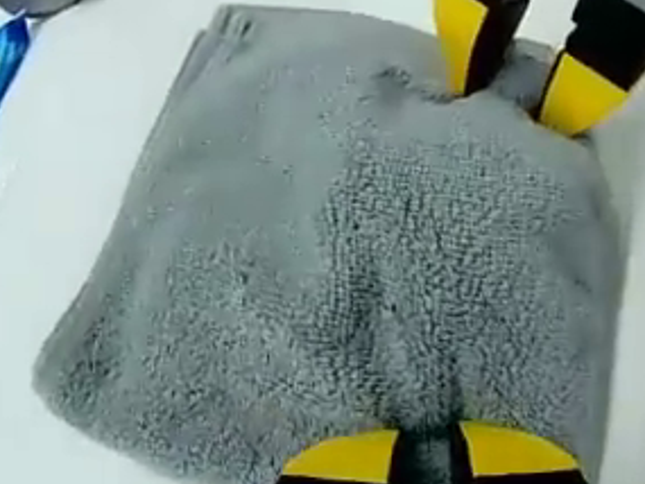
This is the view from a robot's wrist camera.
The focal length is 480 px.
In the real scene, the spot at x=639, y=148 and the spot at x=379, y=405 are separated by 125 mm, point to point.
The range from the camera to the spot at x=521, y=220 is 118 mm.
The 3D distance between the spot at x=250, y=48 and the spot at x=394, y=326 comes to 133 mm.
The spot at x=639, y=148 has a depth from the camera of 140 mm.
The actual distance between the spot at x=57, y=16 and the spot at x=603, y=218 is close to 528 mm.
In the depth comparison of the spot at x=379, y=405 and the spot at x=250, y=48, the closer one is the spot at x=379, y=405.
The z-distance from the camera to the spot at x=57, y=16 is 416 mm.
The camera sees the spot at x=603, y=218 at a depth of 125 mm.
